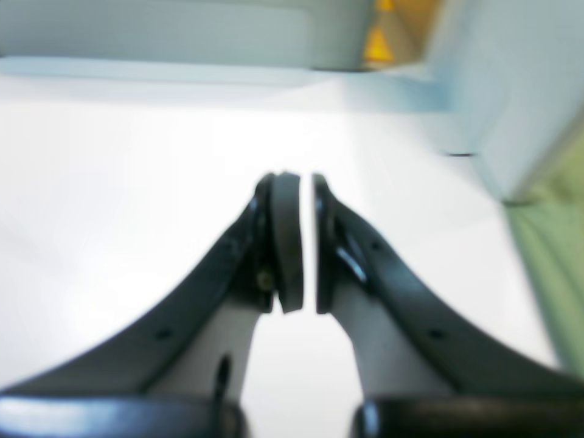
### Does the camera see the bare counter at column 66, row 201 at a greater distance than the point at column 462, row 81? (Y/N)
N.

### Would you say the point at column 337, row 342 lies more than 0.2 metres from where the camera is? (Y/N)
Y.

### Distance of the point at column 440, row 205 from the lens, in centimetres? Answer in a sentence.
Seen from the camera, the point at column 440, row 205 lies at a depth of 41.3 centimetres.

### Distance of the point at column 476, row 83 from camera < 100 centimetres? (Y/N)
Y.

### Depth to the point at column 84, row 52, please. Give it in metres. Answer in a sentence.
The camera is separated from the point at column 84, row 52 by 0.595 metres.

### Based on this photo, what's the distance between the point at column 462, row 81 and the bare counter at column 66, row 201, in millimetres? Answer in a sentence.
The actual distance between the point at column 462, row 81 and the bare counter at column 66, row 201 is close to 560 millimetres.

